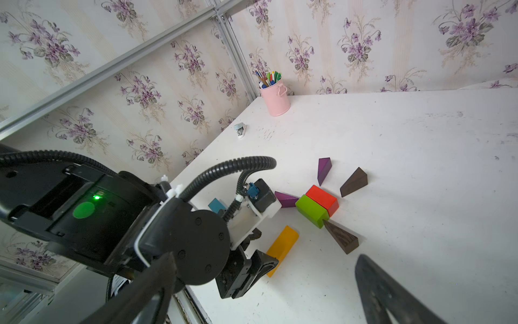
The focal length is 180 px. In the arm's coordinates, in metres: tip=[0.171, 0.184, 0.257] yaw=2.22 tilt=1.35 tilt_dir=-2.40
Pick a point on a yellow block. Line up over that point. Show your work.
Yellow block: at (279, 249)
Spot straight below the gripper: below the picture
Offset right in the picture ≈ -0.067 m
Offset up in the picture ≈ 0.126 m
Picture right, in the arm's axes = (cos(yaw), sin(yaw)) = (cos(2.22), sin(2.22)) = (-0.605, 0.797)
Picture up, in the arm's axes = (-sin(yaw), cos(yaw)) = (-0.797, -0.605)
Move = offset right × picture right + offset up × picture up = -0.067 × (-0.605, 0.797) + 0.126 × (-0.797, -0.605) = (-0.060, -0.130) m
Target = tip + move = (0.171, 0.184) + (-0.060, -0.130) = (0.111, 0.054) m
Length of the move = √((-0.060)² + (-0.130)²) = 0.143 m
Already lined up (within 0.02 m)? 0.143 ≥ 0.02, so no
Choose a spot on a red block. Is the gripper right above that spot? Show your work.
Red block: at (324, 199)
Spot straight below the gripper: below the picture
Offset right in the picture ≈ 0.039 m
Offset up in the picture ≈ 0.194 m
Picture right, in the arm's axes = (cos(yaw), sin(yaw)) = (cos(2.22), sin(2.22)) = (-0.605, 0.797)
Picture up, in the arm's axes = (-sin(yaw), cos(yaw)) = (-0.797, -0.605)
Move = offset right × picture right + offset up × picture up = 0.039 × (-0.605, 0.797) + 0.194 × (-0.797, -0.605) = (-0.178, -0.086) m
Target = tip + move = (0.171, 0.184) + (-0.178, -0.086) = (-0.007, 0.098) m
Length of the move = √((-0.178)² + (-0.086)²) = 0.198 m
Lined up (within 0.02 m)? 0.198 ≥ 0.02, so no
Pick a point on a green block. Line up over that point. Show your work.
Green block: at (315, 213)
Spot straight below the gripper: below the picture
Offset right in the picture ≈ 0.017 m
Offset up in the picture ≈ 0.171 m
Picture right, in the arm's axes = (cos(yaw), sin(yaw)) = (cos(2.22), sin(2.22)) = (-0.605, 0.797)
Picture up, in the arm's axes = (-sin(yaw), cos(yaw)) = (-0.797, -0.605)
Move = offset right × picture right + offset up × picture up = 0.017 × (-0.605, 0.797) + 0.171 × (-0.797, -0.605) = (-0.147, -0.090) m
Target = tip + move = (0.171, 0.184) + (-0.147, -0.090) = (0.024, 0.094) m
Length of the move = √((-0.147)² + (-0.090)²) = 0.172 m
Already lined up (within 0.02 m)? 0.172 ≥ 0.02, so no
